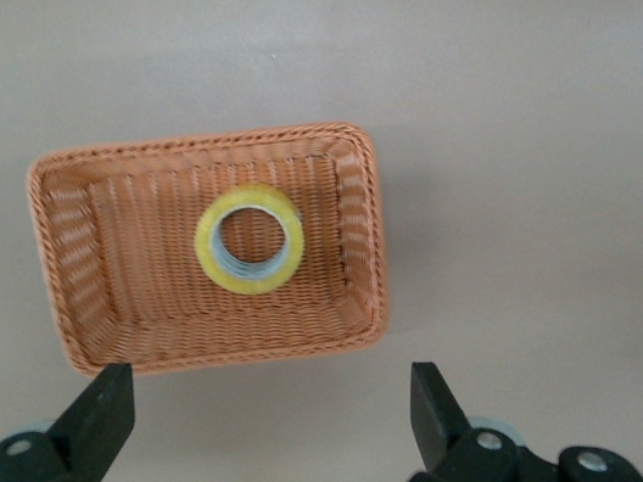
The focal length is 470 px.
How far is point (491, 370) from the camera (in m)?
0.592
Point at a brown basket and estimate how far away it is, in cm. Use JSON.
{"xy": [117, 208], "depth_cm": 52.7}
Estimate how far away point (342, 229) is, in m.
0.546
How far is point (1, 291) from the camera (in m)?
0.539
